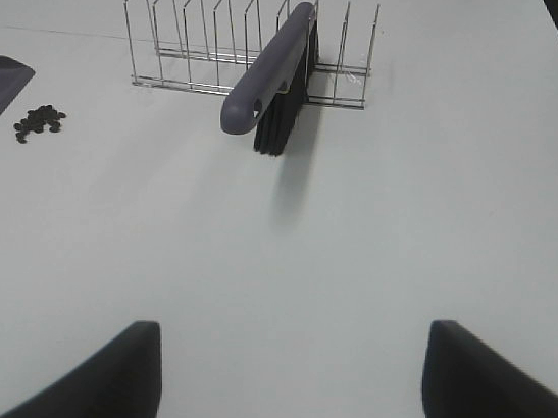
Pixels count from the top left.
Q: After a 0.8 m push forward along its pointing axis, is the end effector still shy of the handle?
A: no
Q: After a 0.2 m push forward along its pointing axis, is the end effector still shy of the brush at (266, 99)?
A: yes
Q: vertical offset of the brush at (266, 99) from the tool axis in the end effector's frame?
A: up 0.017 m
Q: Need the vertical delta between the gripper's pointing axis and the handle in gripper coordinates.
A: up 0.036 m
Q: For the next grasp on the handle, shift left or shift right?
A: left
